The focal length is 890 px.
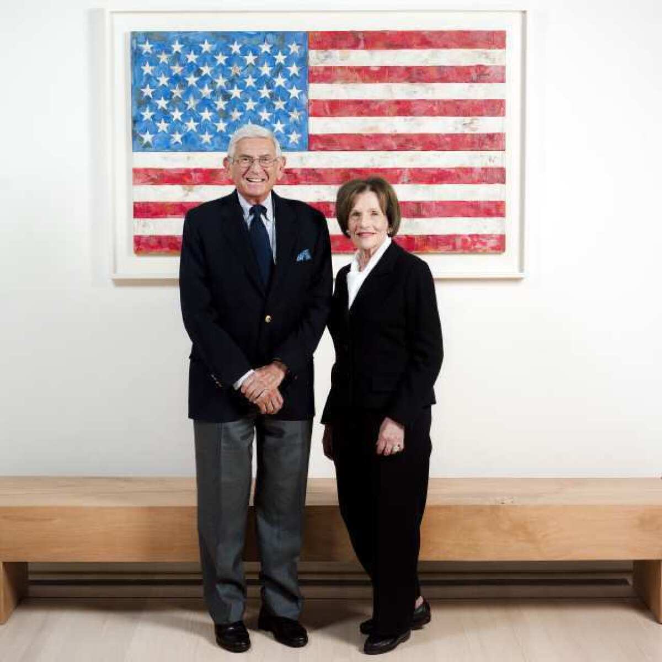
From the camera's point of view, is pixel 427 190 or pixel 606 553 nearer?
pixel 606 553

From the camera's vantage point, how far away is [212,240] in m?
2.54

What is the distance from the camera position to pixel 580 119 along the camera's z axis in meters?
3.34

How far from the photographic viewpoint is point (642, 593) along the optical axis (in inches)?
118

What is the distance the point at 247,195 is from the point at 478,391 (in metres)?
1.37

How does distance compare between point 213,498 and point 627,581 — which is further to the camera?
point 627,581

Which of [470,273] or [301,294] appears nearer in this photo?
[301,294]

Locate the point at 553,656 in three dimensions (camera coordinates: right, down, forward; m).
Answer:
(0.64, 0.94, 2.58)

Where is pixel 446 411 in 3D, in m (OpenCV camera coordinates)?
(0.45, 0.31, 3.47)

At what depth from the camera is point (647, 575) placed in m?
2.97

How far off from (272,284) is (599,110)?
158 cm

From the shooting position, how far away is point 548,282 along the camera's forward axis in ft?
11.2

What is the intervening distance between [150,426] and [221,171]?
1.02 m

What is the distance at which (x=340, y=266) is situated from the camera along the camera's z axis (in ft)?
11.0

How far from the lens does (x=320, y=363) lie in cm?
343

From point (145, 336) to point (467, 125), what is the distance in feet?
4.79

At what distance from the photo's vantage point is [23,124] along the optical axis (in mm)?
3322

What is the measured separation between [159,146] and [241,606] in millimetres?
1679

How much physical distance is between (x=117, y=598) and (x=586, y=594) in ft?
5.26

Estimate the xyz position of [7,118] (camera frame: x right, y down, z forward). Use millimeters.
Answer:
(-1207, -791, 3318)

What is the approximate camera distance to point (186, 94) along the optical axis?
3.29m
